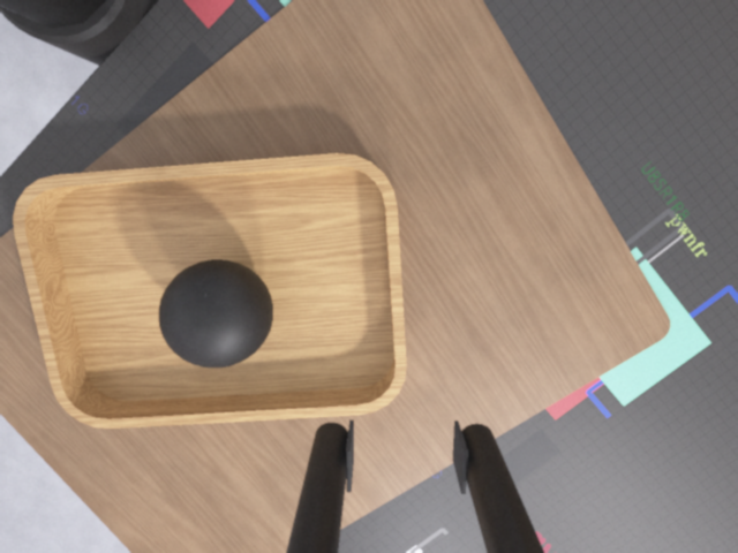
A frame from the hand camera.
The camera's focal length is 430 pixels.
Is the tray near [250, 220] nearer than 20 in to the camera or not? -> Yes
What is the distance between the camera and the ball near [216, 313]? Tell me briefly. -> 9.1 in or so.
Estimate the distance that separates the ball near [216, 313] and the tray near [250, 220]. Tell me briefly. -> It comes to 3.1 in.
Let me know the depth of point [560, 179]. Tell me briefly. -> Point [560, 179] sits about 10.9 in away.
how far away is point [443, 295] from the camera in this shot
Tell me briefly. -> Depth: 11.6 in.
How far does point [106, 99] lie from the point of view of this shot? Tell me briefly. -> The depth is 10.8 in.
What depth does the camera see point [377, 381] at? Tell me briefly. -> 12.1 in, roughly.
